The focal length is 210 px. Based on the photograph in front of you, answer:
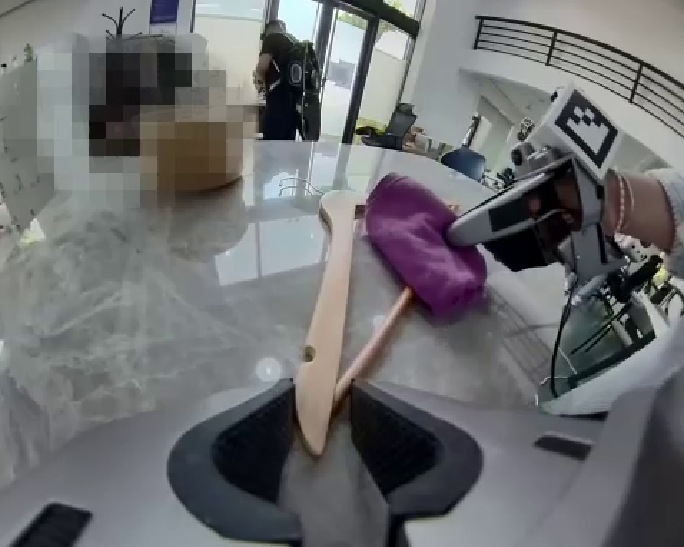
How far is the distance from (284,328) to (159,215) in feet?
0.641

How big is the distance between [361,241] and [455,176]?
69.7 centimetres

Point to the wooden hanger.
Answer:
(329,295)

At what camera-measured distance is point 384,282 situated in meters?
0.188

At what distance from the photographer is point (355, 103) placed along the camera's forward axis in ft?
9.905

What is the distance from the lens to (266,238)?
0.192 m

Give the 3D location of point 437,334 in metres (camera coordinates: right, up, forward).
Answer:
(0.074, -0.047, 0.159)

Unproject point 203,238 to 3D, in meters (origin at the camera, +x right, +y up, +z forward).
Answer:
(-0.125, 0.033, 0.172)

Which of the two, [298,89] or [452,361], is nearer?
[452,361]

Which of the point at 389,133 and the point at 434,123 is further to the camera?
the point at 434,123

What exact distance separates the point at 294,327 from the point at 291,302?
2.0 cm

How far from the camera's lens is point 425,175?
56.8 cm

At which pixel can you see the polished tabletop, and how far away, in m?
(152, 295), 0.118 m

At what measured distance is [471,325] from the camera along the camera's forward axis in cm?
17.4

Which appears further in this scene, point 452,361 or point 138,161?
point 138,161

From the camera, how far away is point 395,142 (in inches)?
113.70

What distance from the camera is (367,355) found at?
12.8 centimetres

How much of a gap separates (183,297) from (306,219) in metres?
0.148

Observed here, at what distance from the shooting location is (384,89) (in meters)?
3.060
